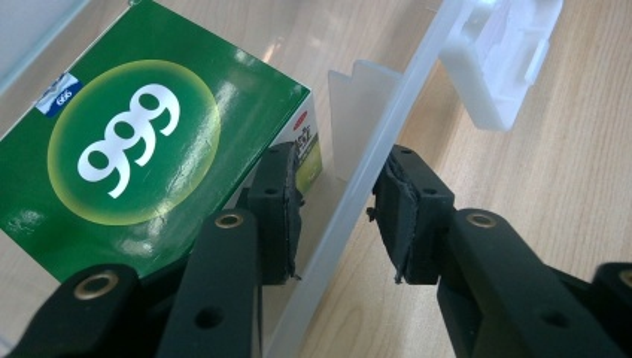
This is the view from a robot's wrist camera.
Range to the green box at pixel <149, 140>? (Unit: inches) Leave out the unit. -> 3.8
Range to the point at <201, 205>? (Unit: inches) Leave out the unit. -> 3.5
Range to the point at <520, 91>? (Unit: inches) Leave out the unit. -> 4.9
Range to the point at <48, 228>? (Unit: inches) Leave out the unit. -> 3.6
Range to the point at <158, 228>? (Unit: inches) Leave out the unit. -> 3.5
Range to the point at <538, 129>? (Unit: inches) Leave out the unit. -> 6.8
